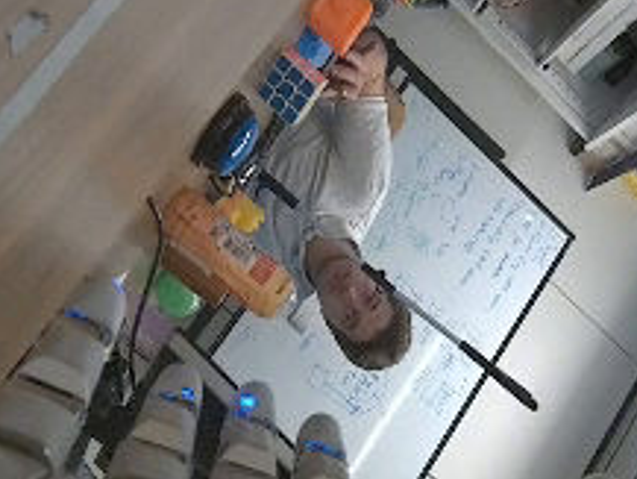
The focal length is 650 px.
Is the spot at pixel x=570, y=404 in excess of 3 metres from the lens? Yes or no? Answer: no
What is the depth value of the spot at pixel x=523, y=139? Answer: about 2.19 metres
I'd like the distance from the camera to the spot at pixel x=418, y=465. Answer: about 1.94 metres
Give me the range from the camera to the spot at pixel x=565, y=271. Answer: about 2.20 metres
